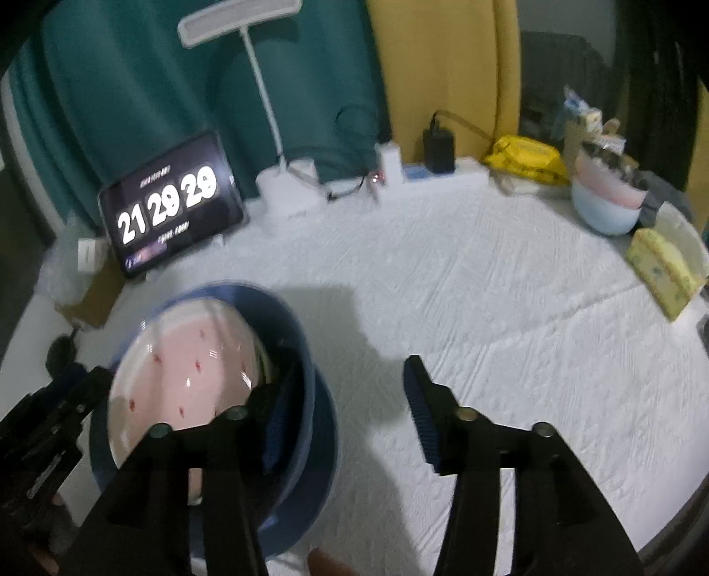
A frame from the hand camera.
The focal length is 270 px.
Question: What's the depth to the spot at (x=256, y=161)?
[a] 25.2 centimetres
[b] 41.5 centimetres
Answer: b

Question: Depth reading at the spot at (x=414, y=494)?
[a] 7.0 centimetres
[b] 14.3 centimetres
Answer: b

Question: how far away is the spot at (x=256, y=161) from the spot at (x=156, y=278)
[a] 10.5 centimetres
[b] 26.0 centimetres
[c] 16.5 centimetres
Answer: b

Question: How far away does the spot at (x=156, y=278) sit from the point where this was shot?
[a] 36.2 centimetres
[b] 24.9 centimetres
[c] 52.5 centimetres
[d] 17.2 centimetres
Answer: a

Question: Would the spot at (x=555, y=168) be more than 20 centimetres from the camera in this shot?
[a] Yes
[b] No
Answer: a

